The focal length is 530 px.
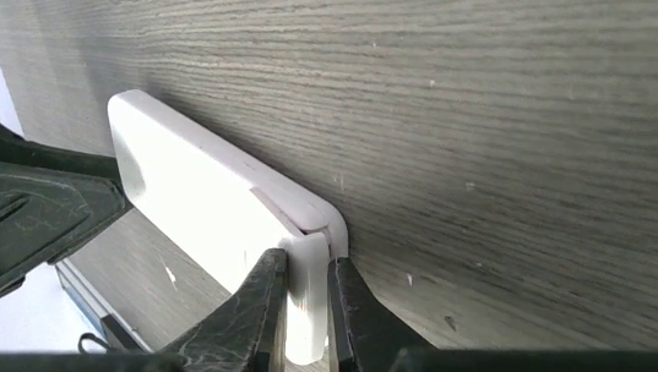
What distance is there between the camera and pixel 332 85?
13.9 cm

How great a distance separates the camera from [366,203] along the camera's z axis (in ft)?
0.472

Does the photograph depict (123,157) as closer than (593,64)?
No

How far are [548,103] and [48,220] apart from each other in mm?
185

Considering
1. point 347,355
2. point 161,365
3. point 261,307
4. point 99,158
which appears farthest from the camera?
point 99,158

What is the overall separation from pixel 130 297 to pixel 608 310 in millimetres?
364

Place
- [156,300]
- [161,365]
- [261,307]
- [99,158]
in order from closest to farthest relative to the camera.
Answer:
[161,365] → [261,307] → [99,158] → [156,300]

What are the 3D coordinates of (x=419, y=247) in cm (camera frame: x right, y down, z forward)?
(2.3, 1.6, 13.3)

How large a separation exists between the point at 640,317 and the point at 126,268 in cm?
34.5

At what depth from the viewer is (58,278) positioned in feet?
2.149

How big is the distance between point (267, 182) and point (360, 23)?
2.36 inches

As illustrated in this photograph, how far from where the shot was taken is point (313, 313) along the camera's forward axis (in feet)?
0.493

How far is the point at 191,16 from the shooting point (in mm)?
184

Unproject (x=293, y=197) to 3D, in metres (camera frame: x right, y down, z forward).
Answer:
(-0.011, 0.004, 0.157)

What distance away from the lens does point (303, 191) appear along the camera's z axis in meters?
0.161

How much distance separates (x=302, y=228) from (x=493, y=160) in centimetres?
5.9

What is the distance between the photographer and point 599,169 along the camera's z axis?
0.092 metres

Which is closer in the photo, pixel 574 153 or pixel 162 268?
pixel 574 153

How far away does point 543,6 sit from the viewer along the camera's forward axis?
9.1 cm

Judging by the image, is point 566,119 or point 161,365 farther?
point 566,119

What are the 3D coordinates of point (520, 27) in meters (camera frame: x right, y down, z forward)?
(0.034, -0.028, 0.095)

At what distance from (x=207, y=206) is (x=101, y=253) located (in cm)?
28.6

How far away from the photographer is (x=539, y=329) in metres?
0.112
